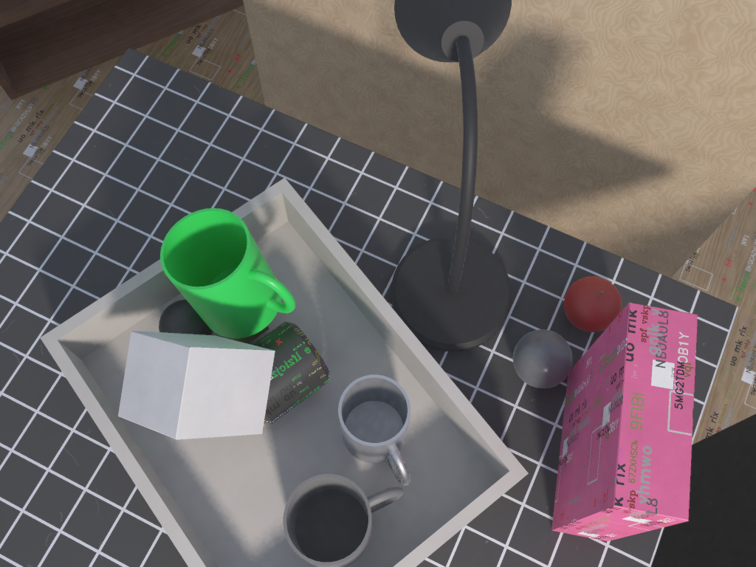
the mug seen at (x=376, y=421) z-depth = 0.85 m
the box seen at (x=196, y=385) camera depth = 0.68 m
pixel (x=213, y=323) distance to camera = 0.80 m
